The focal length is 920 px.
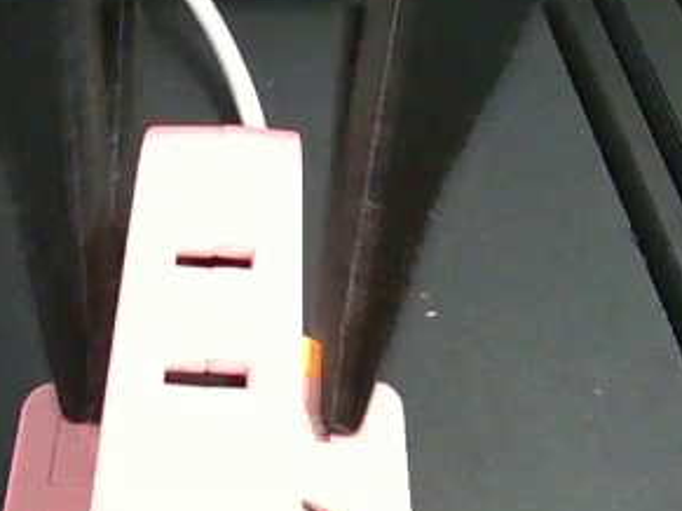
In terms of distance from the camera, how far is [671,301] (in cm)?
28.1

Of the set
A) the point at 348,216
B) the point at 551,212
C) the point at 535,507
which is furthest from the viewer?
the point at 551,212

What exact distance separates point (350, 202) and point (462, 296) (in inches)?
6.83

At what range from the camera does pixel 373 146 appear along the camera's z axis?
99 mm

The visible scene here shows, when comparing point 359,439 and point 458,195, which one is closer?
point 359,439

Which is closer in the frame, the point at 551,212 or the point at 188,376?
the point at 188,376

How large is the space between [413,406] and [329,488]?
0.371ft

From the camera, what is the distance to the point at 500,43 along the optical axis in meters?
0.096

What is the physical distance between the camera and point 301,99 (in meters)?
0.318

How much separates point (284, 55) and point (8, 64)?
0.246 meters

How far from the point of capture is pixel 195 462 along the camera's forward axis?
7.2 cm

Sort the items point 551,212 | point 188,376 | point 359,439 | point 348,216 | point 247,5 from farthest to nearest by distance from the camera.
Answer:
point 247,5 > point 551,212 > point 359,439 > point 348,216 > point 188,376

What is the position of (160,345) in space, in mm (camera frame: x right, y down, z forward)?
(-16, 8, 79)

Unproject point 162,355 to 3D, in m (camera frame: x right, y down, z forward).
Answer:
(-0.015, 0.009, 0.078)

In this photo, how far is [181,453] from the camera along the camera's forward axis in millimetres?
73

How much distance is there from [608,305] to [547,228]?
3.1cm

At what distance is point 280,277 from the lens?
0.279 ft

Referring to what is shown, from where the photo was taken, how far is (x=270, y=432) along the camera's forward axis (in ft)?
0.246

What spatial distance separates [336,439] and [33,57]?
7.5 centimetres

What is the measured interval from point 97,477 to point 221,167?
0.035m

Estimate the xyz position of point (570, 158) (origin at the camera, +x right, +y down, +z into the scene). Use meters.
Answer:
(0.071, -0.030, 0.311)

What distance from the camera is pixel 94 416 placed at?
0.371 feet

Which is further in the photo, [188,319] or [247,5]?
[247,5]
